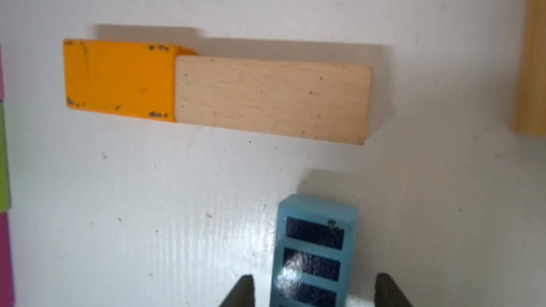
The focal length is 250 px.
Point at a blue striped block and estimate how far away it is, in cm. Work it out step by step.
Position in the image: (315, 223)
Endpoints: (272, 279), (347, 290)
Size in the image = sqrt((347 - 272)^2 + (290 - 279)^2) = 76 px
True size: about 2.7 cm
Distance = focal length * true size / size in the image = 250 * 2.7 / 76 = 8.9 cm
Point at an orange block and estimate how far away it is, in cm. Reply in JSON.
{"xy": [119, 76], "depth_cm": 10.4}
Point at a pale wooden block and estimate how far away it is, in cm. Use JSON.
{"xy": [305, 100], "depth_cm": 8.9}
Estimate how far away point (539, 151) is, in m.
0.087
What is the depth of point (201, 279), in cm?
12.1
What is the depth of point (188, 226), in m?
0.119
